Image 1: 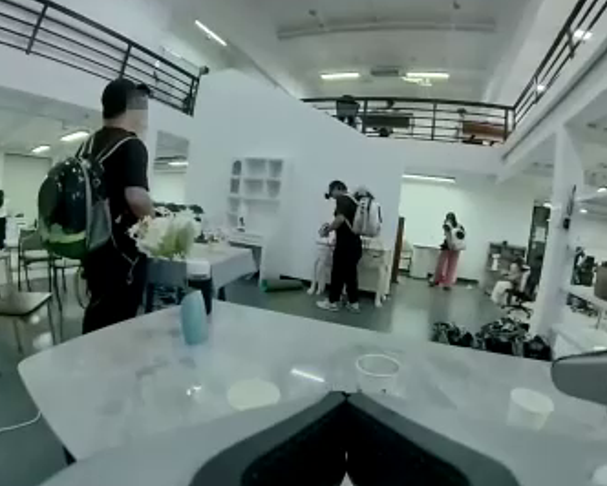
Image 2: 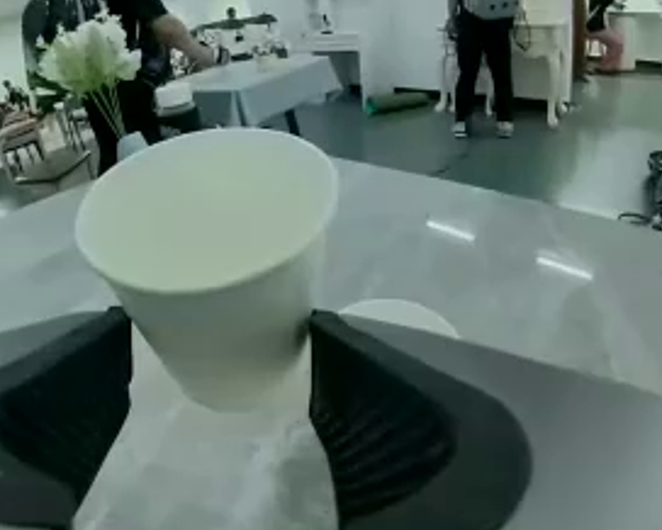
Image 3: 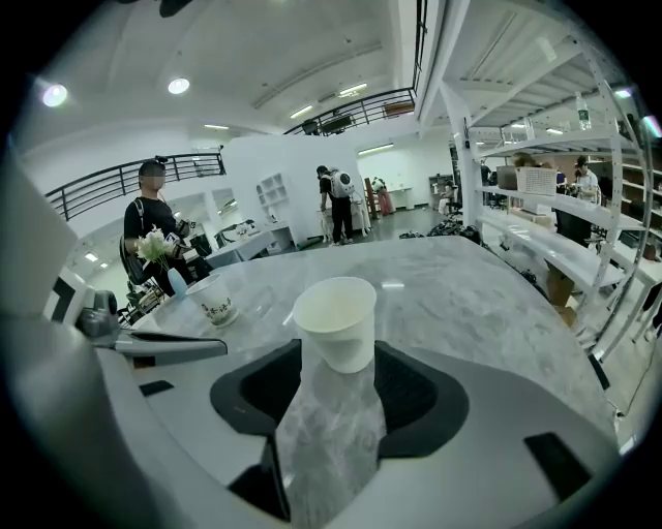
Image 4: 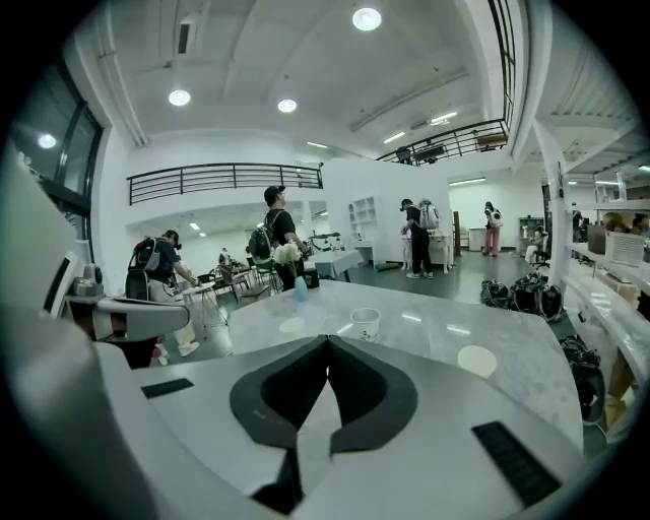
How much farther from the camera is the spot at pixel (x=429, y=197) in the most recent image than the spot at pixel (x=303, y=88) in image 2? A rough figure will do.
1.4m.
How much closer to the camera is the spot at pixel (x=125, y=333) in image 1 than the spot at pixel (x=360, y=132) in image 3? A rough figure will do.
3.0m.
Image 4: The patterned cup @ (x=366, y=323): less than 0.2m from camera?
No.
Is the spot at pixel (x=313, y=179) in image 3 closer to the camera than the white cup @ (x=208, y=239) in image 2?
No.
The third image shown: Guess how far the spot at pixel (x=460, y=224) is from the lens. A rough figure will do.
Approx. 2.1m.
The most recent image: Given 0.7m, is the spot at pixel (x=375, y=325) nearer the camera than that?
Yes.
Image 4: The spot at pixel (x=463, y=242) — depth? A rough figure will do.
Approx. 3.8m.
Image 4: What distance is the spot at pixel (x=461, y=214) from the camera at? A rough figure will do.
Approx. 3.8m.
